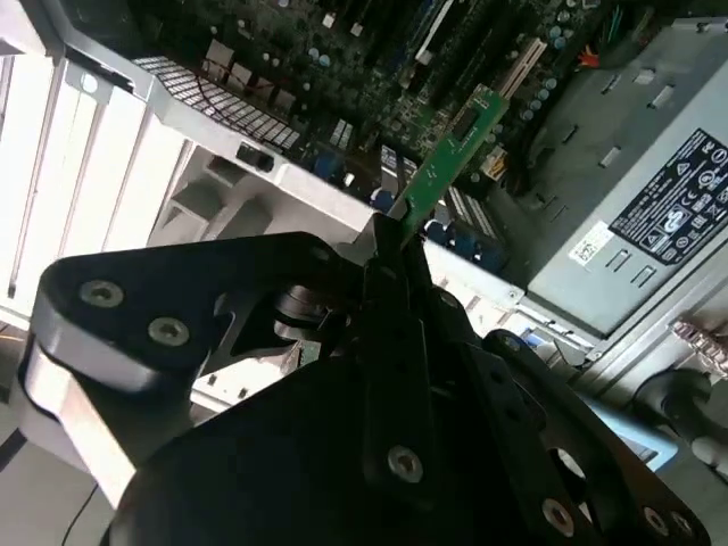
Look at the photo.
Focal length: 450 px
camera depth of the stick at [452, 156] (meters) ... 0.154
the spot at pixel [716, 420] depth (from camera) (meters) ... 0.520
deeper of the spot at pixel [402, 199] and the spot at pixel [642, 358] ... spot at pixel [642, 358]
measured depth of the spot at pixel [170, 342] (meters) ... 0.073
the spot at pixel [497, 41] z distance from camera (meters) ... 0.338
shallower of the spot at pixel [213, 54] and the spot at pixel [701, 25] ... spot at pixel [701, 25]
